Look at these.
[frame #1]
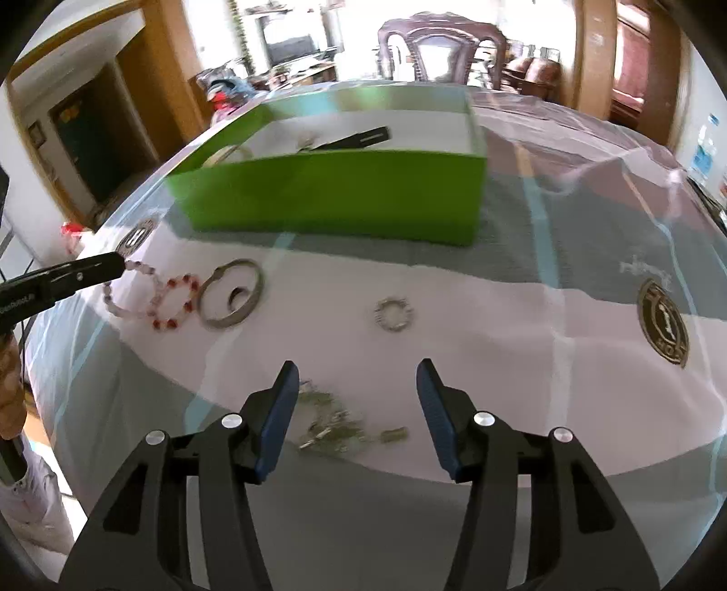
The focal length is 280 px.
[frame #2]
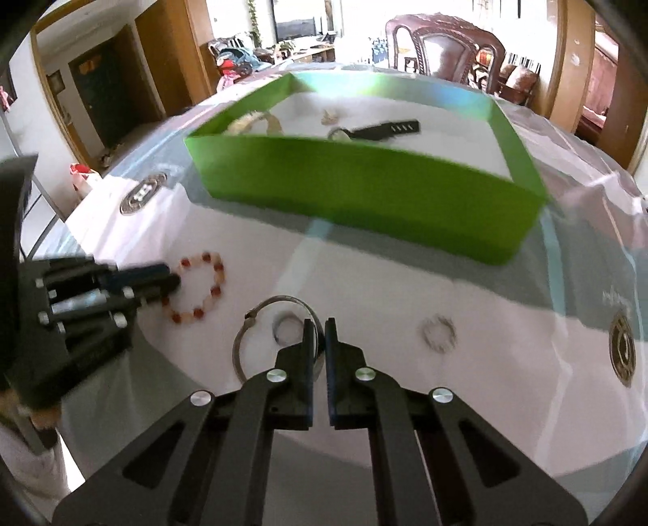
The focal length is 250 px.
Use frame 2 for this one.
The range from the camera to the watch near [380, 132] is 24.3 cm.
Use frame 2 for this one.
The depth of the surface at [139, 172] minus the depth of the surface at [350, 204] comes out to 13.7 cm.
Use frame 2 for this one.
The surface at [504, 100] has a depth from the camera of 40.6 cm.
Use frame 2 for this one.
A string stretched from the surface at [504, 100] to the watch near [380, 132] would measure 51.9 cm.
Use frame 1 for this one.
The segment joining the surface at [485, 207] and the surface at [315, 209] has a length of 14.4 cm.
